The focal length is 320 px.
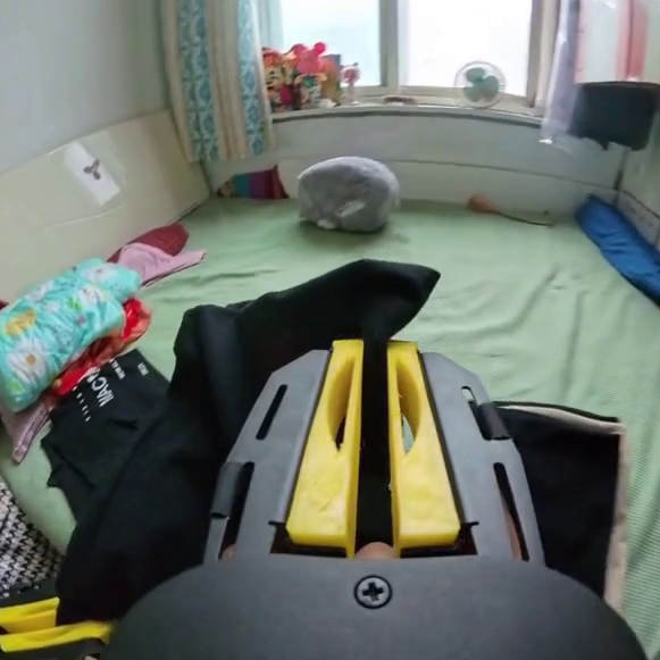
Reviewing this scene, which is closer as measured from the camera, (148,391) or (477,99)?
(148,391)

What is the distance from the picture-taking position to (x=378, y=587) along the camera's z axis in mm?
43

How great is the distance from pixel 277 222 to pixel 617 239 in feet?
4.807

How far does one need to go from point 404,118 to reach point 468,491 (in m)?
1.590

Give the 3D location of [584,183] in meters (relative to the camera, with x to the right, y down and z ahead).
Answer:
(1.194, -0.747, 1.117)

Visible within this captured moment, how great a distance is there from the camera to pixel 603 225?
976mm

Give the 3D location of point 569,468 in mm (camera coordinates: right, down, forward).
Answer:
(279, 164, 280)

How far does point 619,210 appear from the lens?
3.381ft

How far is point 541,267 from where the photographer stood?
0.900 metres

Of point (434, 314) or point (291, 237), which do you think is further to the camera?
point (291, 237)

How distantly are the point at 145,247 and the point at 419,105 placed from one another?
132.2 cm

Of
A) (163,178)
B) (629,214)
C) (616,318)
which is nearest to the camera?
(616,318)

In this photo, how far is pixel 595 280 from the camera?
808 millimetres

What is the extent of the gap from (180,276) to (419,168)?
1.163m

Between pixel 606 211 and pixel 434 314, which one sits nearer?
pixel 434 314

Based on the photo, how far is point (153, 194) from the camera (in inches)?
55.52

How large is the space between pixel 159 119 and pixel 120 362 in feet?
4.338

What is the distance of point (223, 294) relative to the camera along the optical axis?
995 mm

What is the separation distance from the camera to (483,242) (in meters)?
1.079

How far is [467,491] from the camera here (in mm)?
60

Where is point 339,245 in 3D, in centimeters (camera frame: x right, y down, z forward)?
(2.9, -31.6, 117.1)

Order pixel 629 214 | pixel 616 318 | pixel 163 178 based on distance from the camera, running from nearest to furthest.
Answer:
pixel 616 318 < pixel 629 214 < pixel 163 178

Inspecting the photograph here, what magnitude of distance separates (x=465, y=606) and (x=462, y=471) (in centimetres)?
3.3
